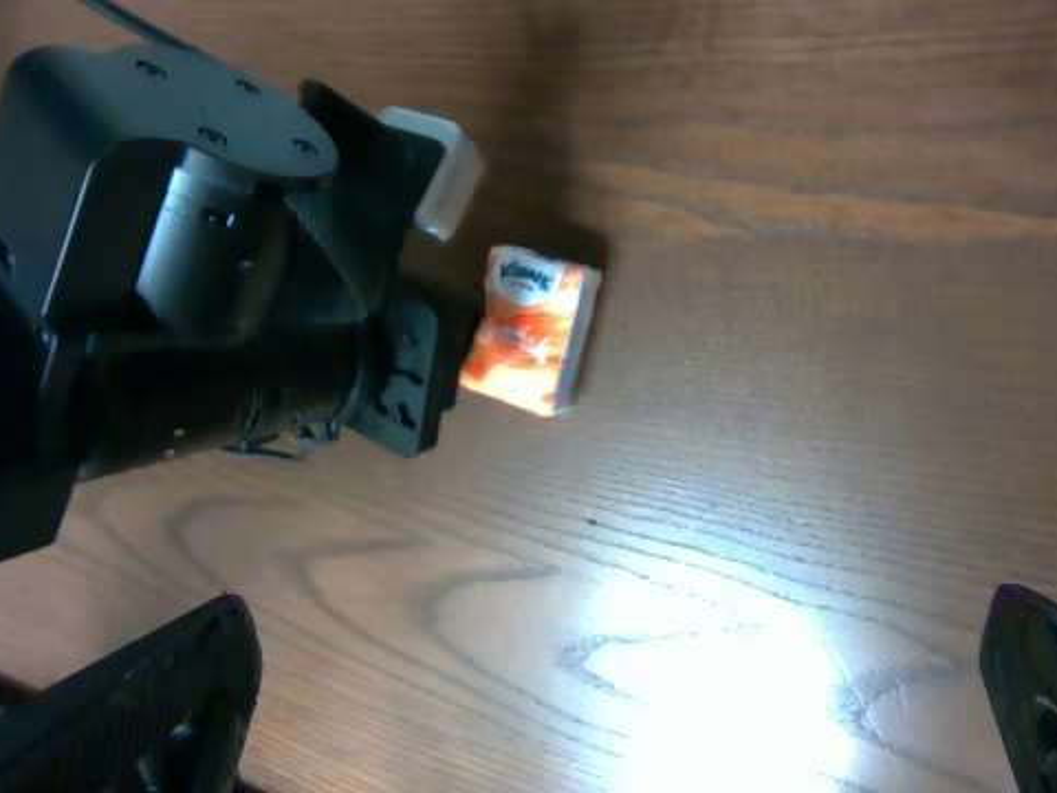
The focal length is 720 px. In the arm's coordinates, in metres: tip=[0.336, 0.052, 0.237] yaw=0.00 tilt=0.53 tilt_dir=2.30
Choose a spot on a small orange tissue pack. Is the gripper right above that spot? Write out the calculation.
Small orange tissue pack: pixel (522, 360)
Spot straight below the gripper: (810, 448)
Offset right in the image ~ -0.132 m
Offset up in the image ~ 0.040 m
Image right, in the arm's axes = (cos(yaw), sin(yaw)) = (cos(0.00), sin(0.00)) = (1.000, 0.000)
Image up, in the arm's axes = (-sin(yaw), cos(yaw)) = (0.000, 1.000)
Move = offset right * image right + offset up * image up = -0.132 * (1.000, 0.000) + 0.040 * (0.000, 1.000) = (-0.132, 0.040) m
Target = tip + move = (0.336, 0.052) + (-0.132, 0.040) = (0.204, 0.092) m
Distance to move = sqrt((-0.132)**2 + 0.040**2) = 0.138 m
Lined up (within 0.02 m)? 0.138 >= 0.02, so no
